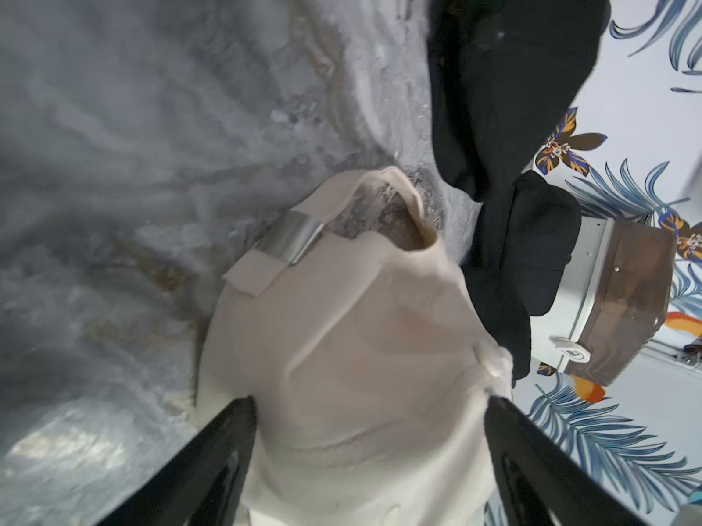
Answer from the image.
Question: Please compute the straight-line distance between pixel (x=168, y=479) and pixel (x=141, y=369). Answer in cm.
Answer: 4.5 cm

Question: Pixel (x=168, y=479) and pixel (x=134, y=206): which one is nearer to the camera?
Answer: pixel (x=168, y=479)

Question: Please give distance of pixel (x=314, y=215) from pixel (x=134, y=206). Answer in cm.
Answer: 6.2 cm

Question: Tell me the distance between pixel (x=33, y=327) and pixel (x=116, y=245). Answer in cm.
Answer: 2.5 cm

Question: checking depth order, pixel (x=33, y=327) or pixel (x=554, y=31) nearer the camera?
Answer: pixel (x=33, y=327)

